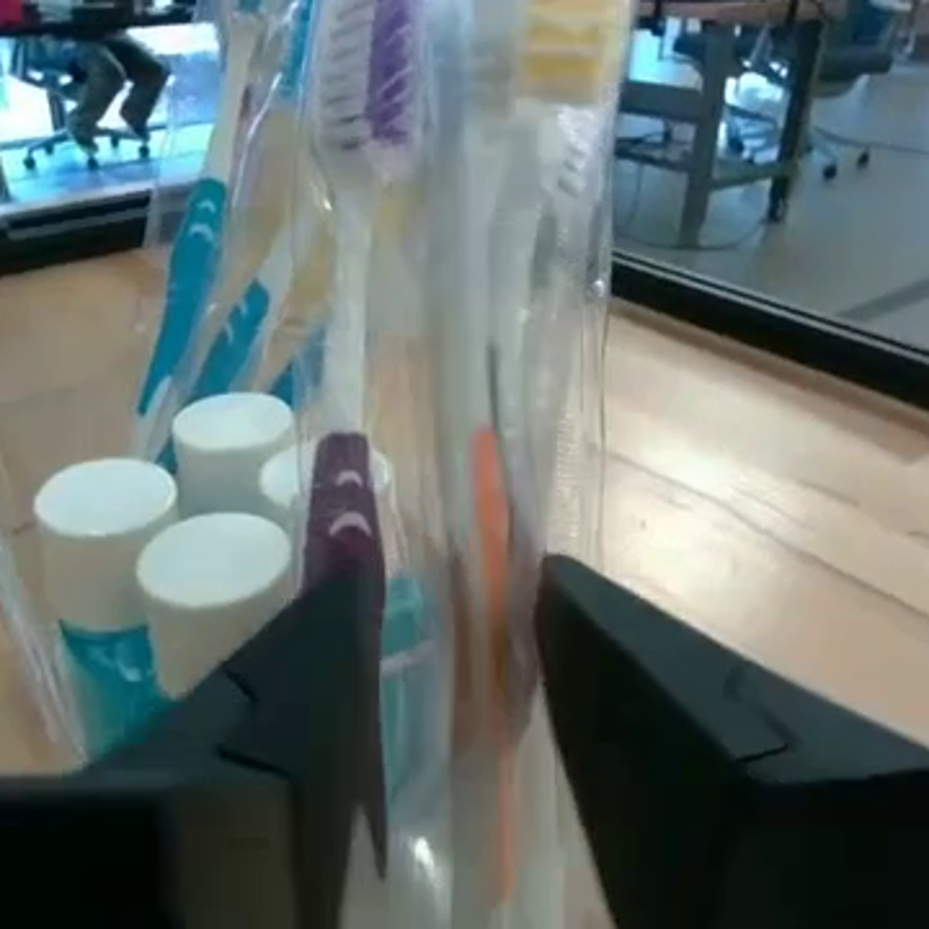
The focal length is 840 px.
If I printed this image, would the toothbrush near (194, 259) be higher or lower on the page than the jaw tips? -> higher
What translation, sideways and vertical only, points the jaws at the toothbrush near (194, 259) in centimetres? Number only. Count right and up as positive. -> (-5.4, +3.1)
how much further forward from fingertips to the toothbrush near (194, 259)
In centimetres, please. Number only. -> 9.5
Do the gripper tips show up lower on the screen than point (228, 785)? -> no
